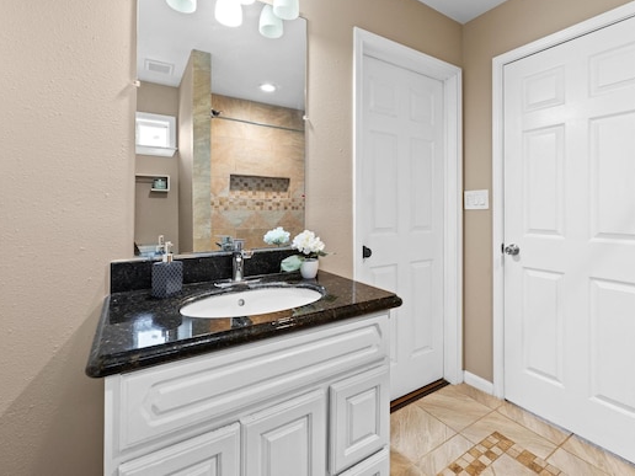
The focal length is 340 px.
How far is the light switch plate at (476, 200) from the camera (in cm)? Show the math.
Edges: (463, 199), (489, 199)
Real span: about 16.9 cm
Apparent span = 489 - 463 = 26 px
Depth = focal length * real span / apparent span = 340 * 16.9 / 26 = 221.0 cm
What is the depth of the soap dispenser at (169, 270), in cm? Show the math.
Edges: (167, 241), (167, 297)
Real span: about 19.4 cm
Apparent span = 297 - 241 = 56 px
Depth = focal length * real span / apparent span = 340 * 19.4 / 56 = 117.8 cm
